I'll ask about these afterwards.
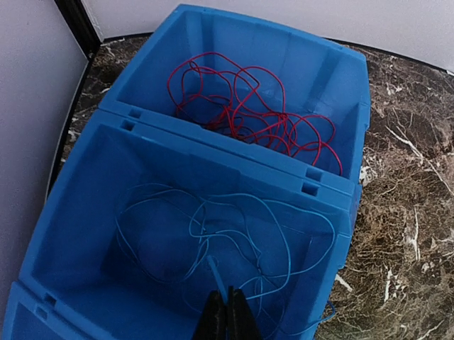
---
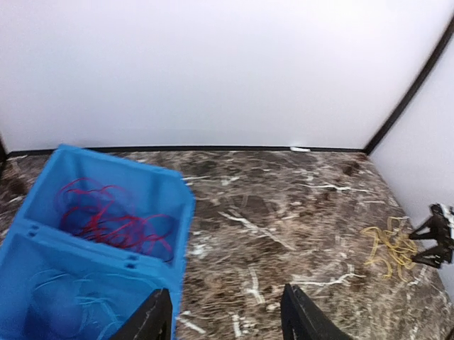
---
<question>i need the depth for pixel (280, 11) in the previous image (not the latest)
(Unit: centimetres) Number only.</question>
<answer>34.1</answer>
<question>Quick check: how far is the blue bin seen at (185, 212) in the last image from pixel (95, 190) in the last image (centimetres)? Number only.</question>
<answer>16.5</answer>
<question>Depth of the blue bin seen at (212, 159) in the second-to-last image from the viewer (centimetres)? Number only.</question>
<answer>15.6</answer>
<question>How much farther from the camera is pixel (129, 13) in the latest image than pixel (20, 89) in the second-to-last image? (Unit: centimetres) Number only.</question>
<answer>8.1</answer>
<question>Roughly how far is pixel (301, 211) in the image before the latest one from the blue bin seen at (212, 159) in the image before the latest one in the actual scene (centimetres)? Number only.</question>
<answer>7.8</answer>
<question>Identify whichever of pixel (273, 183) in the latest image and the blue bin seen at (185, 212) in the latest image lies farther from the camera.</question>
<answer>pixel (273, 183) in the latest image</answer>
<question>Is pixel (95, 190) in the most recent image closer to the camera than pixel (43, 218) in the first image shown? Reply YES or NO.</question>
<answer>NO</answer>
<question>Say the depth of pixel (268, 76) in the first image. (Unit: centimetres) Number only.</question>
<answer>26.8</answer>
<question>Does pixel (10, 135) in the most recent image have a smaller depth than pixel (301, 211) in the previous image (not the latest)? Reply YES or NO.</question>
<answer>NO</answer>
